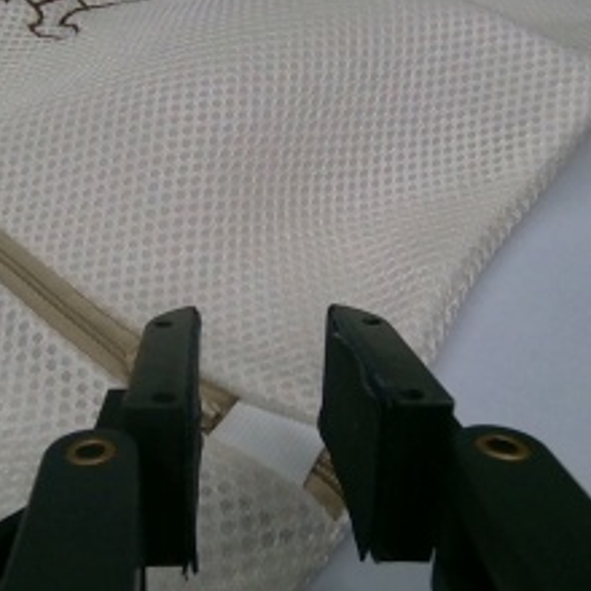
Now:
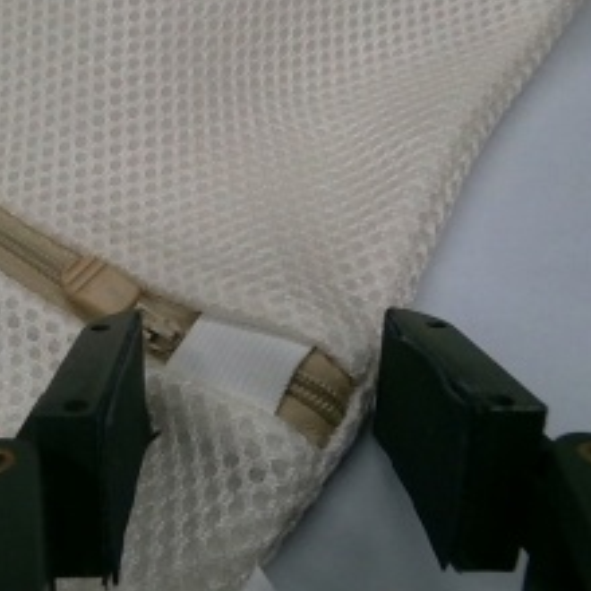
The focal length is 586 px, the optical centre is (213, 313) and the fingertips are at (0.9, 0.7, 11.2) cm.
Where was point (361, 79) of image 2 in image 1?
[380, 207]
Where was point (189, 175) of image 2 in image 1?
[234, 278]
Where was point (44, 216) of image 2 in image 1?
[112, 301]
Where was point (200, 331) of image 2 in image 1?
[239, 412]
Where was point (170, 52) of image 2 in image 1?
[226, 173]
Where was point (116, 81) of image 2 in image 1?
[181, 194]
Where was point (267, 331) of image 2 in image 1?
[296, 419]
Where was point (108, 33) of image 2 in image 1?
[178, 154]
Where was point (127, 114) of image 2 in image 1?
[187, 221]
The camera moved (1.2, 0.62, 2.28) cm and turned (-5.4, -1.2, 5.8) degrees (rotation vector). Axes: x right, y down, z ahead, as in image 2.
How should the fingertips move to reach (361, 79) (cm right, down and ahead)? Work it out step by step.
In image 1: (380, 207)
Lens distortion: small
Corrected for the turn = (380, 207) rotated by (5.4, 1.2, -5.8) degrees = (383, 130)
Parallax in y = 130 - 79 = 51 px
Pixels from centre = 130 - 313 = -183 px
Depth = (focal length * move down - pixels from centre * move ahead) / parallax = (586 * 0.62 - (-183) * 2.28) / 51 = (363.32 - (-417.24)) / 51 = 780.56 / 51 = 15.3 cm
Right of the camera = (x - centre x) * depth / focal length = (361 - 213) * 15.3 / 586 = 3.9 cm
Down from the camera = (y - centre y) * depth / focal length = (79 - 313) * 15.3 / 586 = -6.1 cm
From the fingertips = (right, down, depth) - fingertips = (3.9, -6.1, 15.3) - (0.9, 0.7, 11.2) = (3.0, -6.8, 4.1) cm
Between the fingers? no
